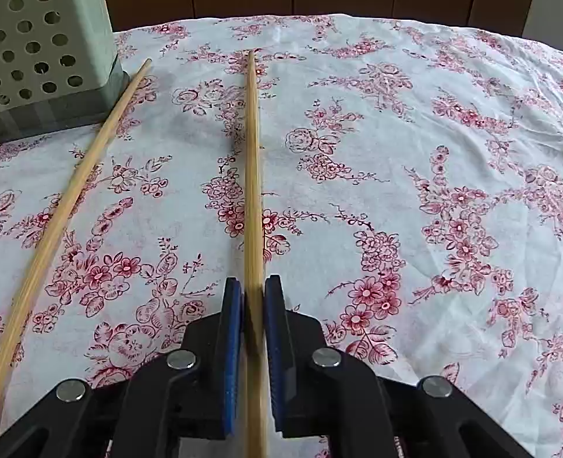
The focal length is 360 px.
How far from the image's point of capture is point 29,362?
0.105m

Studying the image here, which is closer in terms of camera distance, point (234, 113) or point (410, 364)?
point (410, 364)

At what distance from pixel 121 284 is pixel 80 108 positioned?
119mm

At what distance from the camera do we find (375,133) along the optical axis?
0.187 metres

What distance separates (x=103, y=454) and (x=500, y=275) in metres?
0.154

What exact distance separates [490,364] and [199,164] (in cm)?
15.5

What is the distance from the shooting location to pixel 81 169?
158 millimetres

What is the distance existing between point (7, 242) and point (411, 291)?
0.180 m

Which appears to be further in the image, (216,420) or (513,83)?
(513,83)

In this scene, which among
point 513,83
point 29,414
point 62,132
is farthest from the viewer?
point 513,83

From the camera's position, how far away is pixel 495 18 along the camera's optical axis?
3.885 feet

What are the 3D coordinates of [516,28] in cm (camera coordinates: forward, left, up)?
(122.0, -113.2, 89.5)

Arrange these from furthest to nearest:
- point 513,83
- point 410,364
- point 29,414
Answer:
point 513,83, point 410,364, point 29,414

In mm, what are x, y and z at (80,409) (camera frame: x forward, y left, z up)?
(60, 40, -39)

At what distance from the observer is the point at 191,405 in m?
0.070

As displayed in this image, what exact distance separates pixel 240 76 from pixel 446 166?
0.139 meters

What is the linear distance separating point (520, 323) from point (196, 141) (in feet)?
0.576

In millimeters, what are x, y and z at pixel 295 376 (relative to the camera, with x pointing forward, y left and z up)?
(78, -4, -34)

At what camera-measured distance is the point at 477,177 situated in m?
0.170

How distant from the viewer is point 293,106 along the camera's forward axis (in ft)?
0.652

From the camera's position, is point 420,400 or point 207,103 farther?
point 207,103

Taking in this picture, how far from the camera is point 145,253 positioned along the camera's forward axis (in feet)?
0.451

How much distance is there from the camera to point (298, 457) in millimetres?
96
